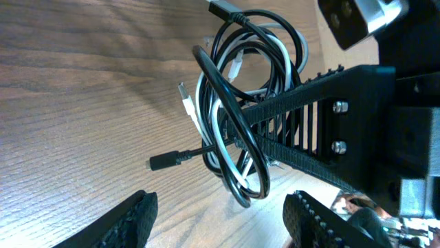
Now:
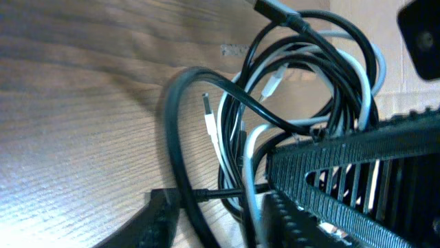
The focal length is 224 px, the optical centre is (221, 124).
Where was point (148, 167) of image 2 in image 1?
[151, 146]
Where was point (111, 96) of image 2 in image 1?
[114, 90]
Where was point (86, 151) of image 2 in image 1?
[100, 134]
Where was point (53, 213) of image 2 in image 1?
[81, 182]
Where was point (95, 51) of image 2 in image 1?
[97, 54]
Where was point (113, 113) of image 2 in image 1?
[117, 103]
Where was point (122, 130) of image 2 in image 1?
[126, 116]
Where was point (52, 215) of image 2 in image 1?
[81, 184]
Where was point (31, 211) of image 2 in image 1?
[65, 180]
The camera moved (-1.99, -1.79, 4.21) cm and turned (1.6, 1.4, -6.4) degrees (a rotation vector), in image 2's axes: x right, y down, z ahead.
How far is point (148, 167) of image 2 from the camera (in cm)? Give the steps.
In image 1: (151, 146)
Lens distortion: small
Corrected for the turn = (151, 146) rotated by (-1.6, -1.4, 6.4) degrees = (142, 144)
Disparity in y = 144 − 167 = -23 px
Pixels from centre = 144 − 124 = 20 px
Depth = (focal length × move down − pixels from centre × move ahead) / disparity = (224 × (-1.79) − 20 × 4.21) / (-23) = (-400.96 − 84.2) / (-23) = -485.16 / (-23) = 21.1 cm
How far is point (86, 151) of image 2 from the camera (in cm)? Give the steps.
In image 1: (100, 134)
Lens distortion: small
Corrected for the turn = (100, 134) rotated by (-1.6, -1.4, 6.4) degrees = (92, 126)
Disparity in y = 126 − 151 = -25 px
Pixels from centre = 126 − 124 = 2 px
Depth = (focal length × move down − pixels from centre × move ahead) / disparity = (224 × (-1.79) − 2 × 4.21) / (-25) = (-400.96 − 8.42) / (-25) = -409.38 / (-25) = 16.4 cm
